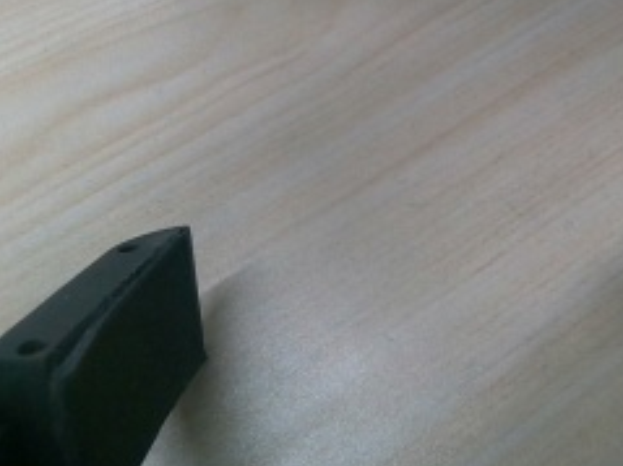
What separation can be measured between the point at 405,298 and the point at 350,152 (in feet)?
0.144

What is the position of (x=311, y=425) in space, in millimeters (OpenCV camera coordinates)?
(0, 42, 124)

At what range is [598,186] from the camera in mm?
142

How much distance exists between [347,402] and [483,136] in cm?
8.0

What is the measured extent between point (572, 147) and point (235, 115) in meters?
0.095

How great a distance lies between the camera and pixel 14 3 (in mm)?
190

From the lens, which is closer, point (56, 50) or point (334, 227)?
point (334, 227)

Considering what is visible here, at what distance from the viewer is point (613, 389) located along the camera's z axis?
120 millimetres

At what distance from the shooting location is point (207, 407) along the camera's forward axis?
0.128 metres

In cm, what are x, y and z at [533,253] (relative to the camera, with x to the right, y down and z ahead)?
(5.5, 0.5, 13.5)

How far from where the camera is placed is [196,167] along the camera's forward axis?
0.156 m

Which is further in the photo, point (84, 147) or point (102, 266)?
point (84, 147)

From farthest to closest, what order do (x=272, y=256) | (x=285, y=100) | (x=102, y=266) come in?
1. (x=285, y=100)
2. (x=272, y=256)
3. (x=102, y=266)

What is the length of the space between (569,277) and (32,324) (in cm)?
11.3

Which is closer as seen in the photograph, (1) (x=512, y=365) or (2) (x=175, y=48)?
(1) (x=512, y=365)

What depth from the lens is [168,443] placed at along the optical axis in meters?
0.125

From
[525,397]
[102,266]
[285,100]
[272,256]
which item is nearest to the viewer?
[102,266]

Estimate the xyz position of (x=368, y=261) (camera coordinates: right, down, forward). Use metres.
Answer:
(0.015, 0.007, 0.139)

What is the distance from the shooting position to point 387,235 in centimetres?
14.2

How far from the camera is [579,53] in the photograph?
0.532 ft

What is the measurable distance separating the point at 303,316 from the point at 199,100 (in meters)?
0.072

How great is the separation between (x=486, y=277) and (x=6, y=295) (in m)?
0.115

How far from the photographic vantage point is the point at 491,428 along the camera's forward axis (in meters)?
0.119
